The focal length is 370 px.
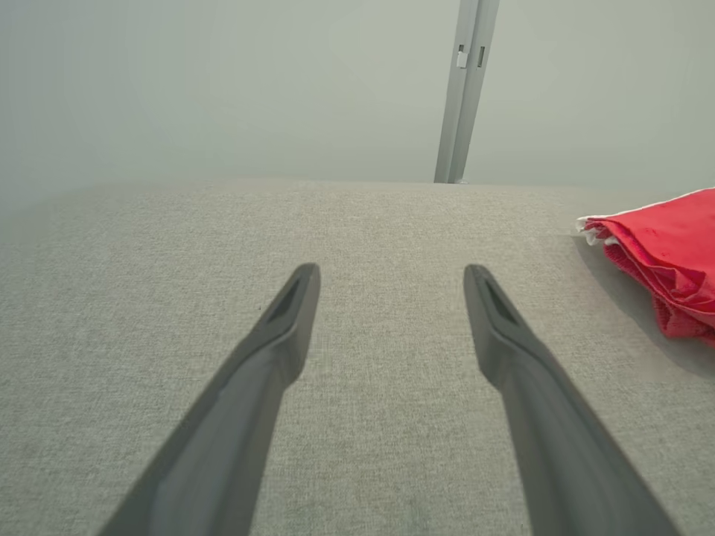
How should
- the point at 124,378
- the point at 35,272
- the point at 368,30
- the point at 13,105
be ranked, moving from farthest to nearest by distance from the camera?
the point at 13,105 → the point at 368,30 → the point at 35,272 → the point at 124,378

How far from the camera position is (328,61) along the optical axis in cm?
63.0

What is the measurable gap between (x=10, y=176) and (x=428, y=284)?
0.904 m

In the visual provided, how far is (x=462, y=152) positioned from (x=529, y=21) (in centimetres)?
25.7

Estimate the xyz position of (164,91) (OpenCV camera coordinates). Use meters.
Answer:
(-0.345, -0.317, 0.654)

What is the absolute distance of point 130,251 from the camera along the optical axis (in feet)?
1.008

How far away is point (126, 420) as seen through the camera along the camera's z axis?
19.3cm

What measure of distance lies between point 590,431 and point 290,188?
40.1 cm

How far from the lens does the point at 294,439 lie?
0.187 m

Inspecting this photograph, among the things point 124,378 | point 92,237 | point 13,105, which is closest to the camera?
point 124,378

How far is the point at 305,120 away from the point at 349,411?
0.617 meters

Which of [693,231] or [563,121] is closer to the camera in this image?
[693,231]

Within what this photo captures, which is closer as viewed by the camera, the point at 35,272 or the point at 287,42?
the point at 35,272

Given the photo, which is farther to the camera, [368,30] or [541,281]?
[368,30]

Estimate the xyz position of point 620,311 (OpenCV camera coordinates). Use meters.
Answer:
(0.195, 0.033, 0.257)

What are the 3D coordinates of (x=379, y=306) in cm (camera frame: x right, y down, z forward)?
(1.6, 2.7, 25.7)

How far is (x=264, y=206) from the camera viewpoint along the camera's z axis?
1.234 ft

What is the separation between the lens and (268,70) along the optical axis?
2.092ft

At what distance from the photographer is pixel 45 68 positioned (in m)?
0.622

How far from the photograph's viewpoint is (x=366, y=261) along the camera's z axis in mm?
298

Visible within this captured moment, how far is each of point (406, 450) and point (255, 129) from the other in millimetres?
664

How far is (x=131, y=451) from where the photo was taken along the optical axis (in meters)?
0.182

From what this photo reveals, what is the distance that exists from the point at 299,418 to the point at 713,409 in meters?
0.241
